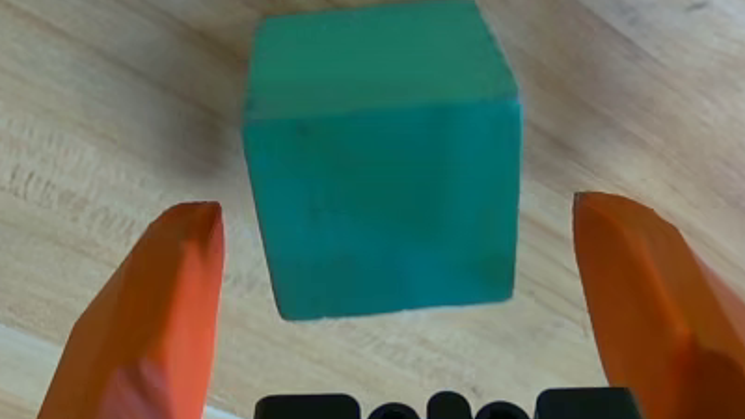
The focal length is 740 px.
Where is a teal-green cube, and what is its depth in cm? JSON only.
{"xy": [382, 112], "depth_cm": 10.4}
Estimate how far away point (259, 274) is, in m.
0.173
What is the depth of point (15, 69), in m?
0.142
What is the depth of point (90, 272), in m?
0.171
